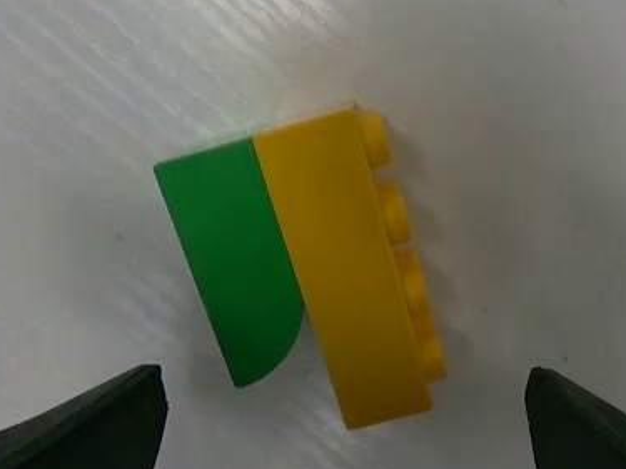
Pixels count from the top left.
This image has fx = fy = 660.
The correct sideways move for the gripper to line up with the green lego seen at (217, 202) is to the left.
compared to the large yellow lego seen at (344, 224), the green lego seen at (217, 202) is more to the left in this shot.
